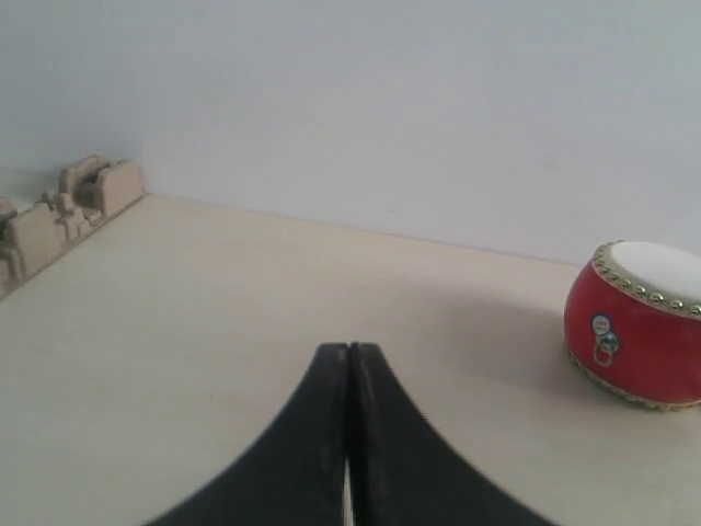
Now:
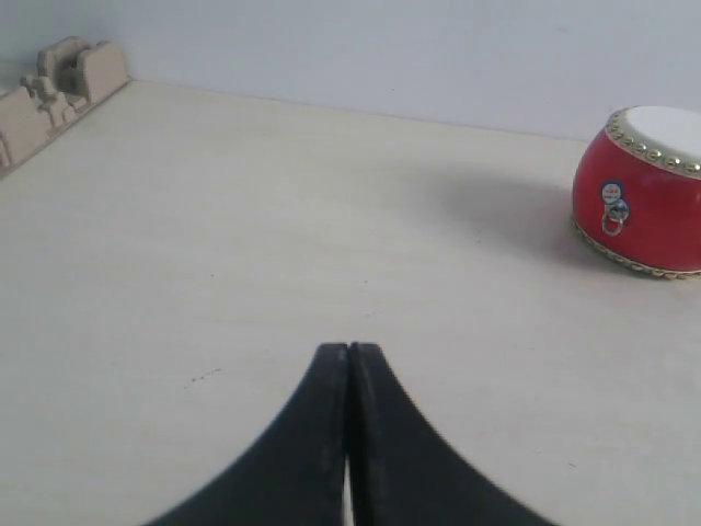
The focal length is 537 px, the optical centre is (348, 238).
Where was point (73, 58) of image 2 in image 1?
[94, 175]
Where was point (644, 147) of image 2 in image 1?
[629, 282]
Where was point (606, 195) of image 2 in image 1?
[596, 327]
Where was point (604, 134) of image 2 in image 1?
[590, 267]
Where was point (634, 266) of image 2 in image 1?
[628, 397]
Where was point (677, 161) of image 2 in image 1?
[661, 298]
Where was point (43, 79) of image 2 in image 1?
[63, 195]
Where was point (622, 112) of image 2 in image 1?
[607, 247]
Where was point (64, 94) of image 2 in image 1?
[81, 209]
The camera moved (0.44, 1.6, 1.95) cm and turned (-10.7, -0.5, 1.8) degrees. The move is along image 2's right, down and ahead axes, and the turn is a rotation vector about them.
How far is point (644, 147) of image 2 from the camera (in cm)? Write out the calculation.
Same point in image 1: (629, 282)
Lens distortion: small
Corrected for the turn = (629, 282) rotated by (10.7, 0.5, -1.8) degrees = (636, 172)
Disparity in y = 172 - 147 = 25 px
Pixels from centre = 172 - 238 = -66 px
Depth = (focal length * move down - pixels from centre * move ahead) / disparity = (537 * 1.6 - (-66) * 1.95) / 25 = (859.2 - (-128.7)) / 25 = 987.9 / 25 = 39.5 cm
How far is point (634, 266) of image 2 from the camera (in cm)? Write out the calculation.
Same point in image 1: (628, 397)
Lens distortion: small
Corrected for the turn = (628, 397) rotated by (10.7, 0.5, -1.8) degrees = (627, 284)
Disparity in y = 284 - 266 = 18 px
Pixels from centre = 284 - 238 = 46 px
Depth = (focal length * move down - pixels from centre * move ahead) / disparity = (537 * 1.6 - 46 * 1.95) / 18 = (859.2 - 89.7) / 18 = 769.5 / 18 = 42.8 cm
